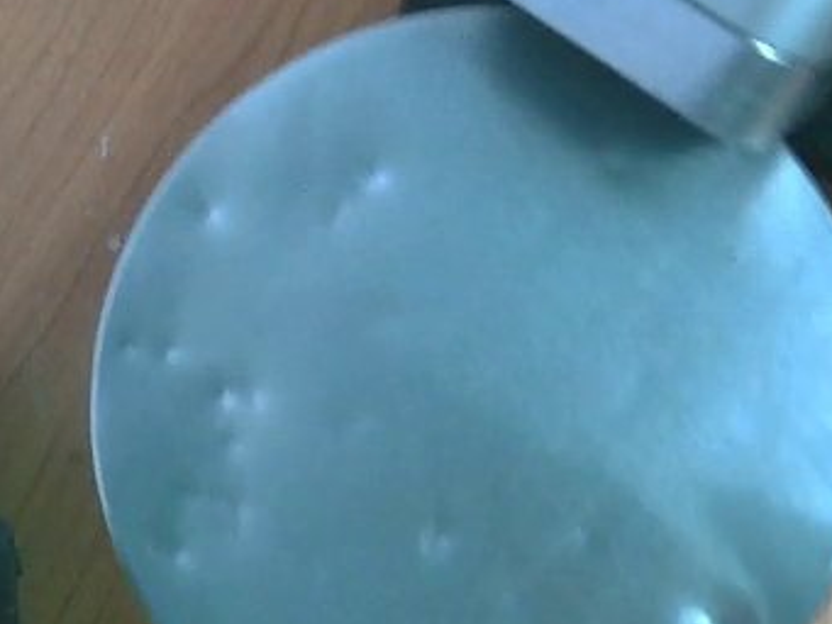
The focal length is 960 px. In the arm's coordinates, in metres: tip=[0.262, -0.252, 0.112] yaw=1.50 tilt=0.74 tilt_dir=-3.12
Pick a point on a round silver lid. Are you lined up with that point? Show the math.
Round silver lid: pixel (489, 361)
Going straight down, the gripper lands at: (461, 582)
Gap right in the picture: about 0.004 m
Gap up in the picture: about 0.021 m
Picture right, in the arm's axes = (cos(yaw), sin(yaw)) = (cos(1.50), sin(1.50)) = (0.071, 0.997)
Picture up, in the arm's axes = (-sin(yaw), cos(yaw)) = (-0.997, 0.071)
Move = gap right * picture right + gap up * picture up = 0.004 * (0.071, 0.997) + 0.021 * (-0.997, 0.071) = (-0.021, 0.005) m
Target = tip + move = (0.262, -0.252) + (-0.021, 0.005) = (0.241, -0.247) m
Distance to move = sqrt((-0.021)^2 + 0.005^2) = 0.022 m
Lined up (within 0.02 m)? 0.022 >= 0.02, so no
